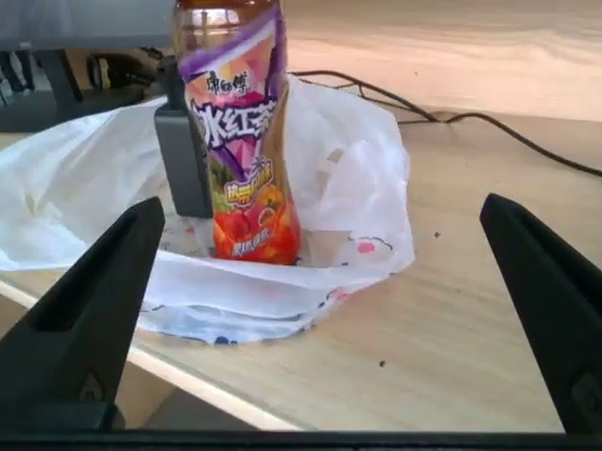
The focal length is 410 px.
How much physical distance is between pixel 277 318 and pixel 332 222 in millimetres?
97

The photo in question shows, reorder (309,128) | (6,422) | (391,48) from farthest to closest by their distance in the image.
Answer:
1. (391,48)
2. (309,128)
3. (6,422)

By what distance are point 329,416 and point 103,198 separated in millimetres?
277

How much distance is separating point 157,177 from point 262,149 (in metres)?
0.175

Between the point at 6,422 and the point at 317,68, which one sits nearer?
the point at 6,422

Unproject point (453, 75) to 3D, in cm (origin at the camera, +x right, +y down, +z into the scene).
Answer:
(21.0, -20.6, 56.0)

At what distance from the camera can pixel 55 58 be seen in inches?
25.40

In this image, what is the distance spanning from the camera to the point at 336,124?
1.146 feet

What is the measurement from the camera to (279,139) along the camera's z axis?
10.45 inches

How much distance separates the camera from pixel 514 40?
50.8 cm

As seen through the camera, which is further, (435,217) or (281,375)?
(435,217)

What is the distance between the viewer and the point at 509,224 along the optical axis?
111 millimetres

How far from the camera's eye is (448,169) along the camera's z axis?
1.452 feet

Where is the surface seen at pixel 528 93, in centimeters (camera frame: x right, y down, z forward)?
(29.8, -17.3, 53.1)

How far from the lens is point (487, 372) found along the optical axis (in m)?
0.249

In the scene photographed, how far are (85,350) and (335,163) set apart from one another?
0.277 m

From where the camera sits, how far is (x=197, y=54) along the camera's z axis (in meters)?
0.215

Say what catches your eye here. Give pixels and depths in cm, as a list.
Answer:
- tea bottle [238, 138]: 24.5 cm
